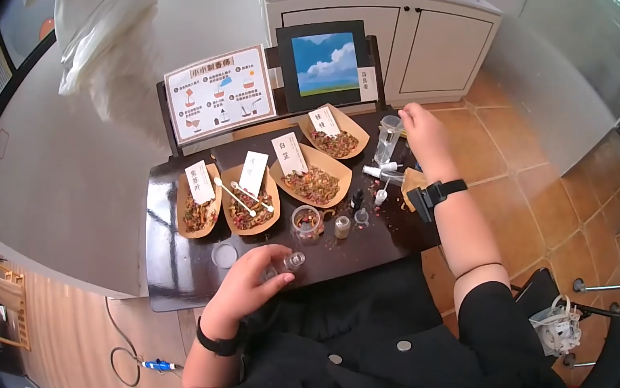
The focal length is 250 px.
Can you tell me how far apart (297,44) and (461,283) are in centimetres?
67.7

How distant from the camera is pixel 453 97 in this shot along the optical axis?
4.914 ft

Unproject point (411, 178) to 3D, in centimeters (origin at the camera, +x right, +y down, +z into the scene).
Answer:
(23.7, -3.6, 54.9)

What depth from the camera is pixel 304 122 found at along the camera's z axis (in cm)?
62.8

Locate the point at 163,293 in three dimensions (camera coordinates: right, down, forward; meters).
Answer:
(-0.342, 0.222, 0.463)

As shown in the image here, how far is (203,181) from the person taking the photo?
565 mm

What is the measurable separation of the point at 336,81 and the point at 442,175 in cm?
41.9

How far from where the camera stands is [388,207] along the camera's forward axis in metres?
0.531

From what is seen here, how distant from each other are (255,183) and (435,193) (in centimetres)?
37.9

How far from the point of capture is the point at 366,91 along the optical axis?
66.3 cm

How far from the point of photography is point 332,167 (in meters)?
0.569

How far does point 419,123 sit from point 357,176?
0.219 m

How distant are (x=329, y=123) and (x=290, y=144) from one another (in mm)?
128

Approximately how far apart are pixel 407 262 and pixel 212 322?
16.06 inches

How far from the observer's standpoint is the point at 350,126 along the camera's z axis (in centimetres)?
61.2

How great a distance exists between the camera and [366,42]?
0.608 m

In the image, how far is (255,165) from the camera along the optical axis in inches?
22.01

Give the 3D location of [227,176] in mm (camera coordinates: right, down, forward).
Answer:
(-196, -43, 566)
